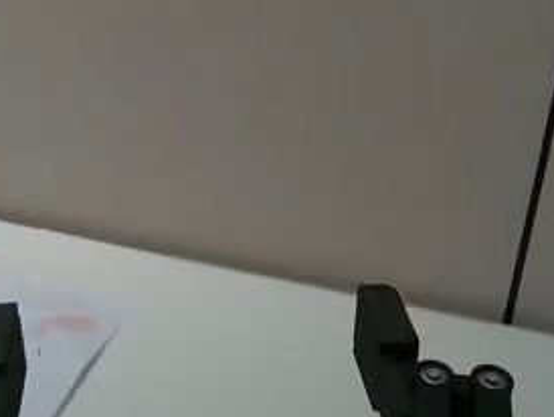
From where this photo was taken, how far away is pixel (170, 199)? 49.2 cm.
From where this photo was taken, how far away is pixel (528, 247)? 45.5 cm.
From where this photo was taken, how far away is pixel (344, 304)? 47.5 cm.
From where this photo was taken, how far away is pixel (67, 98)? 46.9 cm.
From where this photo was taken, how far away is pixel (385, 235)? 47.1 cm.
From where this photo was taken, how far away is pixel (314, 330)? 45.7 cm.
